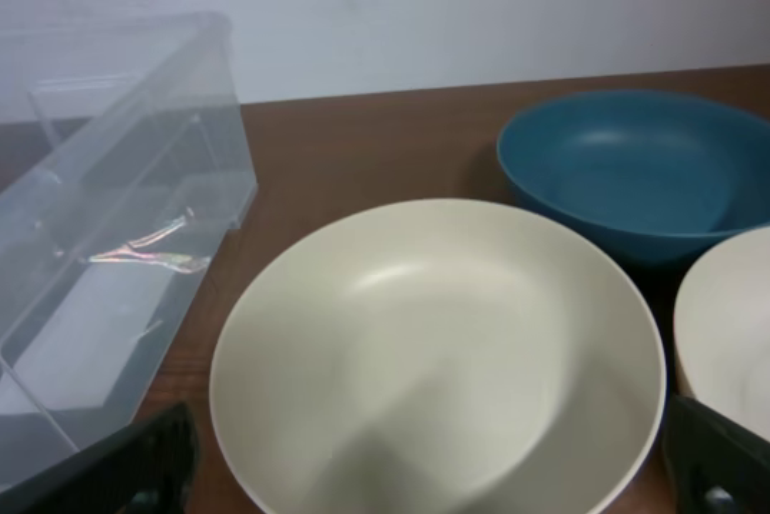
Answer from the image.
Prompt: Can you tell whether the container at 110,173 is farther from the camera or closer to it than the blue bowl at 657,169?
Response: Closer

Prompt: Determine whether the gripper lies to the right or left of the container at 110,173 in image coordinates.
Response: Right

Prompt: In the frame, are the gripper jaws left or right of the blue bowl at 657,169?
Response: Left

